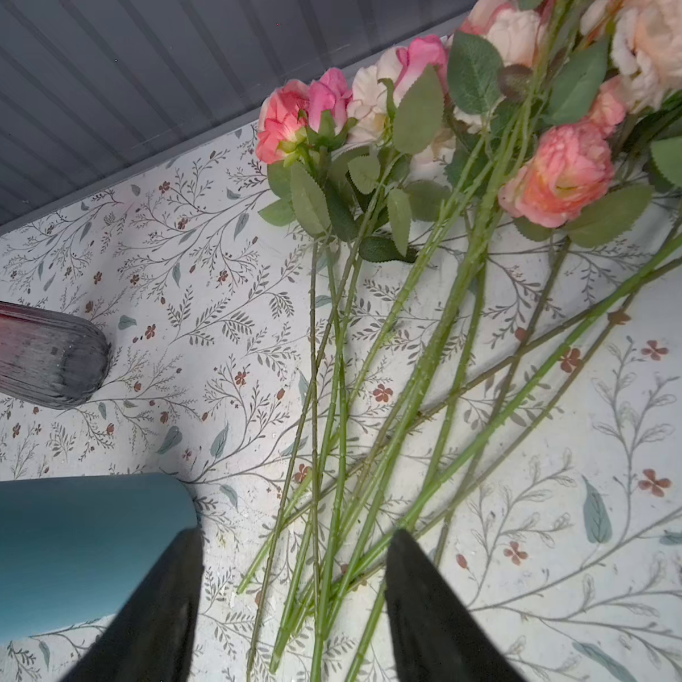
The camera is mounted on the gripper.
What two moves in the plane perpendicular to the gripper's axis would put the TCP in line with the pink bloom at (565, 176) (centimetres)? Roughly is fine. right: 17 centimetres and up: 6 centimetres
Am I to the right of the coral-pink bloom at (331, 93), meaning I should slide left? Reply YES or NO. NO
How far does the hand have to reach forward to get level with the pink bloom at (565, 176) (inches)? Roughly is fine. around 8 inches
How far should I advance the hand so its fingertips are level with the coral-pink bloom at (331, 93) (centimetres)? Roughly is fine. around 35 centimetres
